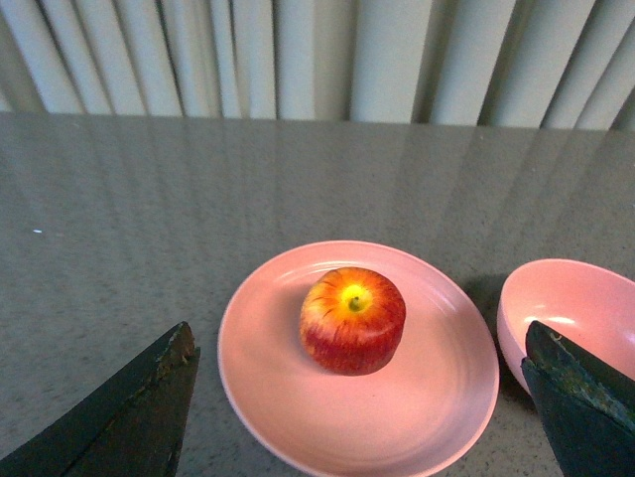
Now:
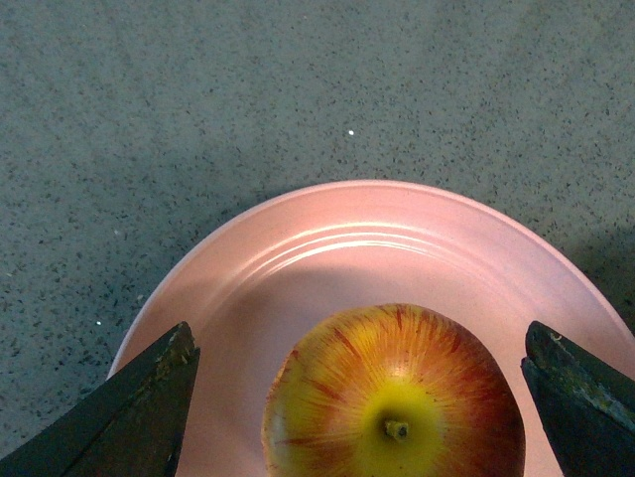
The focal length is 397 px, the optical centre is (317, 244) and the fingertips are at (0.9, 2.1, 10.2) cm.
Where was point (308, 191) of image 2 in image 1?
[317, 244]
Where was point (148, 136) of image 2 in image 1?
[233, 225]
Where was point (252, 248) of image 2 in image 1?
[290, 268]
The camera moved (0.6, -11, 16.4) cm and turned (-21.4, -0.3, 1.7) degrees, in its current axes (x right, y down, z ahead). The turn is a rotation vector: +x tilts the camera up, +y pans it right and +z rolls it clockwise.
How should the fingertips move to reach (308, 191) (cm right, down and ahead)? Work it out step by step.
In image 1: (317, 244)
Lens distortion: small
Corrected for the turn = (317, 244) rotated by (21.4, 0.3, -1.7) degrees = (317, 88)
Parallax in y = 88 - 191 = -103 px
Pixels from centre = 88 - 244 = -156 px
Depth = (focal length × move down - pixels from centre × move ahead) / parallax = (397 × (-11) - (-156) × 16.4) / (-103) = (-4367 - (-2558.4)) / (-103) = -1808.6 / (-103) = 17.6 cm
Right of the camera = (x - centre x) × depth / focal length = (308 - 317) × 17.6 / 397 = -0.4 cm
Down from the camera = (y - centre y) × depth / focal length = (191 - 244) × 17.6 / 397 = -2.3 cm
Offset = (right, down, depth) - fingertips = (-0.4, -2.3, 17.6) - (0.9, 2.1, 10.2) = (-1.3, -4.4, 7.4) cm
Would closing now pinch that exact spot? no
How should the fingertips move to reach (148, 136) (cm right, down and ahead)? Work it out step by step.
In image 1: (233, 225)
Lens distortion: small
Corrected for the turn = (233, 225) rotated by (21.4, 0.3, -1.7) degrees = (225, 69)
Parallax in x = 225 - 148 = 77 px
Pixels from centre = 225 - 317 = -92 px
Depth = (focal length × move right - pixels from centre × move ahead) / parallax = (397 × 0.6 - (-92) × 16.4) / 77 = (238.2 - (-1508.8)) / 77 = 1747 / 77 = 22.7 cm
Right of the camera = (x - centre x) × depth / focal length = (148 - 317) × 22.7 / 397 = -9.7 cm
Down from the camera = (y - centre y) × depth / focal length = (136 - 244) × 22.7 / 397 = -6.2 cm
Offset = (right, down, depth) - fingertips = (-9.7, -6.2, 22.7) - (0.9, 2.1, 10.2) = (-10.6, -8.3, 12.5) cm
Would closing now pinch that exact spot? no
